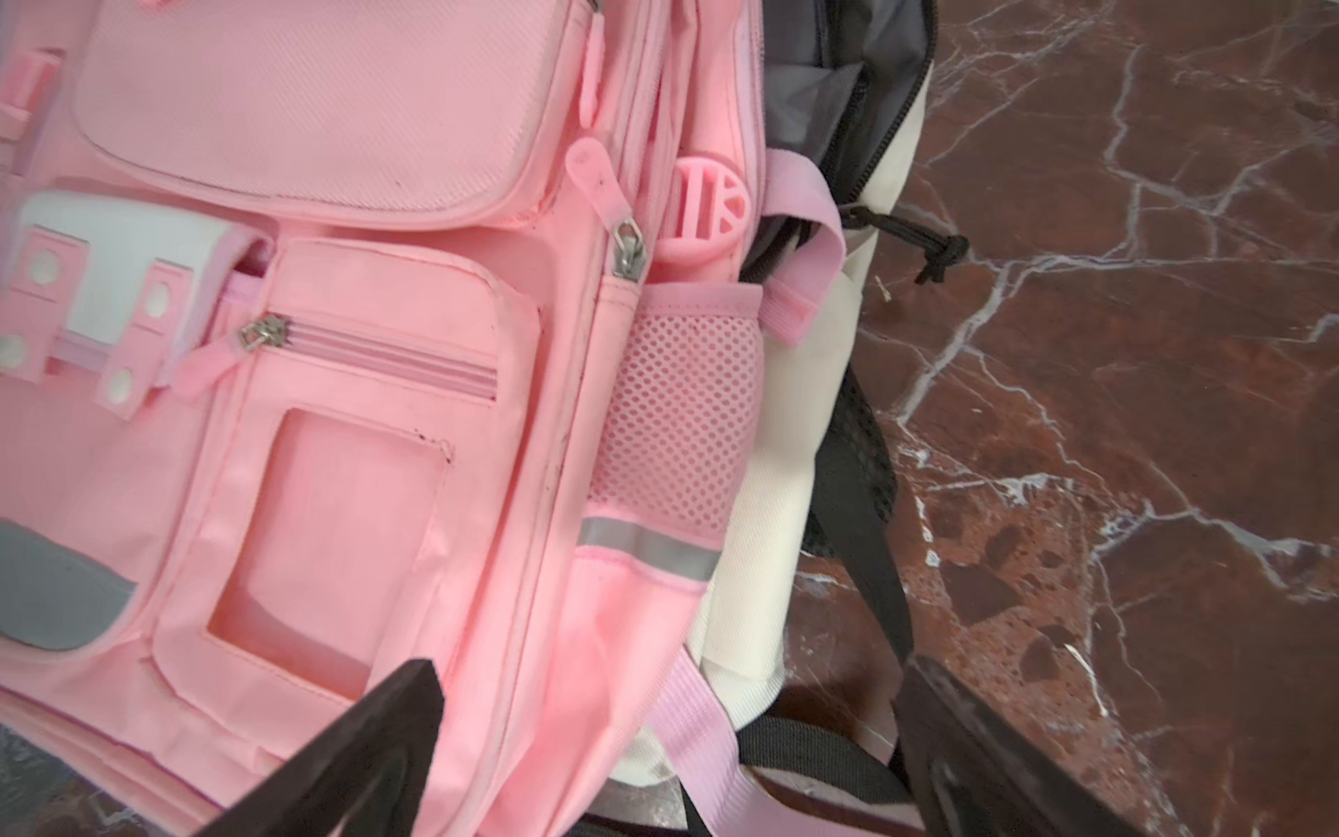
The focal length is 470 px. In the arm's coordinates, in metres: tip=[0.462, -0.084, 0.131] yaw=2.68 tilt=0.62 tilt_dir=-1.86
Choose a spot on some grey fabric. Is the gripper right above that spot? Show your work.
Grey fabric: at (653, 547)
Where the gripper would land: (687, 613)
Offset right in the picture ~ -0.010 m
Offset up in the picture ~ 0.018 m
Picture right, in the arm's axes = (cos(yaw), sin(yaw)) = (cos(2.68), sin(2.68)) = (-0.895, 0.445)
Picture up, in the arm's axes = (-sin(yaw), cos(yaw)) = (-0.445, -0.895)
Move = offset right * picture right + offset up * picture up = -0.010 * (-0.895, 0.445) + 0.018 * (-0.445, -0.895) = (0.001, -0.021) m
Target = tip + move = (0.462, -0.084) + (0.001, -0.021) = (0.463, -0.105) m
Distance to move = sqrt(0.001**2 + (-0.021)**2) = 0.021 m
Lined up (within 0.02 m)? 0.021 >= 0.02, so no
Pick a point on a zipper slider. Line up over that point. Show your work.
Zipper slider: at (211, 361)
Where the gripper would land: (687, 613)
Offset right in the picture ~ -0.163 m
Offset up in the picture ~ 0.078 m
Picture right, in the arm's axes = (cos(yaw), sin(yaw)) = (cos(2.68), sin(2.68)) = (-0.895, 0.445)
Picture up, in the arm's axes = (-sin(yaw), cos(yaw)) = (-0.445, -0.895)
Move = offset right * picture right + offset up * picture up = -0.163 * (-0.895, 0.445) + 0.078 * (-0.445, -0.895) = (0.111, -0.142) m
Target = tip + move = (0.462, -0.084) + (0.111, -0.142) = (0.573, -0.226) m
Distance to move = sqrt(0.111**2 + (-0.142)**2) = 0.180 m
Already lined up (within 0.02 m)? 0.180 >= 0.02, so no
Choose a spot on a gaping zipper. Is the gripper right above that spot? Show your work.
Gaping zipper: at (276, 333)
Where the gripper would land: (687, 613)
Offset right in the picture ~ -0.139 m
Offset up in the picture ~ 0.086 m
Picture right, in the arm's axes = (cos(yaw), sin(yaw)) = (cos(2.68), sin(2.68)) = (-0.895, 0.445)
Picture up, in the arm's axes = (-sin(yaw), cos(yaw)) = (-0.445, -0.895)
Move = offset right * picture right + offset up * picture up = -0.139 * (-0.895, 0.445) + 0.086 * (-0.445, -0.895) = (0.086, -0.139) m
Target = tip + move = (0.462, -0.084) + (0.086, -0.139) = (0.548, -0.223) m
Distance to move = sqrt(0.086**2 + (-0.139)**2) = 0.163 m
Lined up (within 0.02 m)? 0.163 >= 0.02, so no
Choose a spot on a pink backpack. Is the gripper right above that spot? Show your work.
Pink backpack: at (383, 335)
Where the gripper would land: (687, 613)
Offset right in the picture ~ -0.097 m
Offset up in the picture ~ 0.082 m
Picture right, in the arm's axes = (cos(yaw), sin(yaw)) = (cos(2.68), sin(2.68)) = (-0.895, 0.445)
Picture up, in the arm's axes = (-sin(yaw), cos(yaw)) = (-0.445, -0.895)
Move = offset right * picture right + offset up * picture up = -0.097 * (-0.895, 0.445) + 0.082 * (-0.445, -0.895) = (0.050, -0.117) m
Target = tip + move = (0.462, -0.084) + (0.050, -0.117) = (0.512, -0.201) m
Distance to move = sqrt(0.050**2 + (-0.117)**2) = 0.127 m
Lined up (within 0.02 m)? 0.127 >= 0.02, so no
